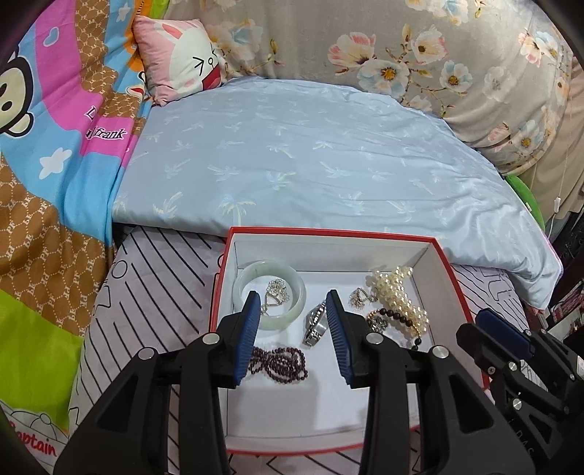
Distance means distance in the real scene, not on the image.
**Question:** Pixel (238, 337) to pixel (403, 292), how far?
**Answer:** Around 20.9 centimetres.

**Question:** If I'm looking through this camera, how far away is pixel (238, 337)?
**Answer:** Pixel (238, 337) sits about 8.1 centimetres away.

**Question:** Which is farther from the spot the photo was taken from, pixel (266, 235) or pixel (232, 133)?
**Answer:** The farther one is pixel (232, 133).

